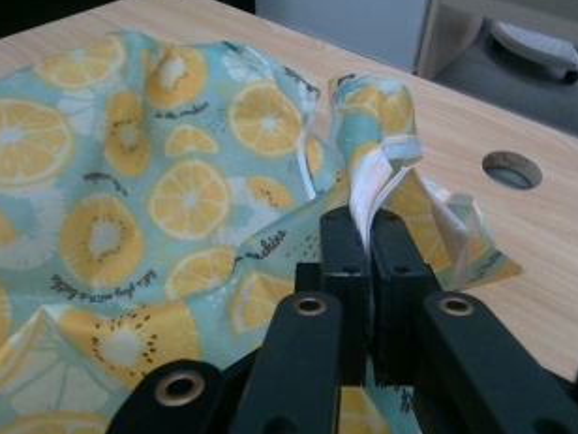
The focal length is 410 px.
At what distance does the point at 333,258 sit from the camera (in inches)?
3.31

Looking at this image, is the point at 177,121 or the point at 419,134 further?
the point at 419,134

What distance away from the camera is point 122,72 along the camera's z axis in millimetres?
230

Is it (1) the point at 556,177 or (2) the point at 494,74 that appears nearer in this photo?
(1) the point at 556,177

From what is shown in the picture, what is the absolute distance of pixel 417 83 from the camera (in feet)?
1.385

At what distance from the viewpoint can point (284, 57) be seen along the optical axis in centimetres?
46.1

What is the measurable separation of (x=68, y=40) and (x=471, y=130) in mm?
463

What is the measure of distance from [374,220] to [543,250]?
0.230 metres

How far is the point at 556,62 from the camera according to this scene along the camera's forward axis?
56.89 inches

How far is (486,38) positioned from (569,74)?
1.346 feet

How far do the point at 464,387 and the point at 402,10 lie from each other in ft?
4.833

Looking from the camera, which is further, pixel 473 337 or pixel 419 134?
pixel 419 134

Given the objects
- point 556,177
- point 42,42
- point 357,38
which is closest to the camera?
point 556,177

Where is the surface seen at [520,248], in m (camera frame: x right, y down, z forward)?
(0.163, 0.022, 0.274)

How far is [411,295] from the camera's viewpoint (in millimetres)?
76

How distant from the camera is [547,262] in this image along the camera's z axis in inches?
10.45

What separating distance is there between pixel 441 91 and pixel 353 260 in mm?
385

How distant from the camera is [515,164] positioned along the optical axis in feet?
1.093

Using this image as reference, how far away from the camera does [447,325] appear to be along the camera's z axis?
6.3 centimetres

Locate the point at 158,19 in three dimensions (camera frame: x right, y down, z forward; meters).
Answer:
(-0.165, -0.251, 0.530)

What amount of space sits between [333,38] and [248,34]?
44.95 inches

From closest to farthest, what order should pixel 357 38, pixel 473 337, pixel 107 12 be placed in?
pixel 473 337 → pixel 107 12 → pixel 357 38

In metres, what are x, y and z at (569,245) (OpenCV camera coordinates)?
(0.200, 0.020, 0.274)
